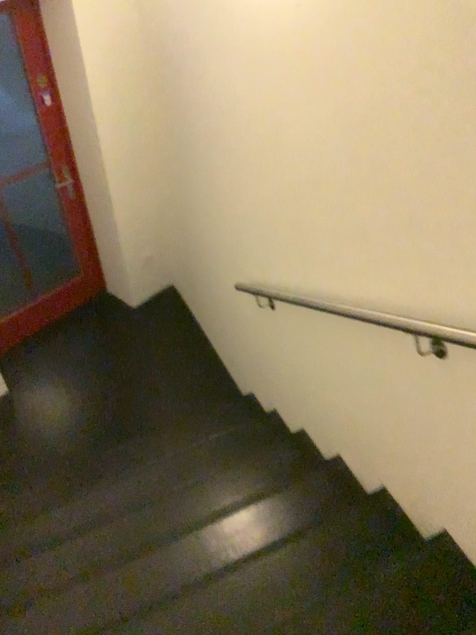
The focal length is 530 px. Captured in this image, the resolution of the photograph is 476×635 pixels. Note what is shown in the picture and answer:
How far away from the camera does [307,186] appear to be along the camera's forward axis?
183cm

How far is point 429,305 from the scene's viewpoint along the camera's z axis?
1433 mm

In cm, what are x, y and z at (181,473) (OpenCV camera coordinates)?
(-27, 79, 259)

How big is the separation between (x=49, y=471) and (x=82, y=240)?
1601 millimetres

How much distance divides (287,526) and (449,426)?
83cm

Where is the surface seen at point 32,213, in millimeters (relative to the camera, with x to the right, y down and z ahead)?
(-1328, -632, 3453)

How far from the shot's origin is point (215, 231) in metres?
2.89

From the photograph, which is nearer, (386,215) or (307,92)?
(386,215)

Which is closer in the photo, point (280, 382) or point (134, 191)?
point (280, 382)

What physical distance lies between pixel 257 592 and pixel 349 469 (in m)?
0.69

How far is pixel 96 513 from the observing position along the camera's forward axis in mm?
2400

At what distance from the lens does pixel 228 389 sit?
3385 millimetres

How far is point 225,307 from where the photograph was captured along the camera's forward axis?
3141mm

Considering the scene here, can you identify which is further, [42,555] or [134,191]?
[134,191]

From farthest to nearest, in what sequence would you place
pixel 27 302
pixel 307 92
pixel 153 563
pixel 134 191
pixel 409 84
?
pixel 27 302 → pixel 134 191 → pixel 153 563 → pixel 307 92 → pixel 409 84

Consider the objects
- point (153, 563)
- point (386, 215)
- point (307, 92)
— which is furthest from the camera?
point (153, 563)

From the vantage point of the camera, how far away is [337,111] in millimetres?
1542

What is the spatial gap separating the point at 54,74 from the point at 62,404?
1.96 metres

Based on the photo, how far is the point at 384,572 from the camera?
1.70m

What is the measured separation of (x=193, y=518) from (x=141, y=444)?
34.9 inches

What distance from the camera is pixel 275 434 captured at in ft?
9.04

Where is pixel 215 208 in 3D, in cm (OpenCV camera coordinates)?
(-11, -53, 277)

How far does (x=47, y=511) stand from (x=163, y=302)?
6.10ft
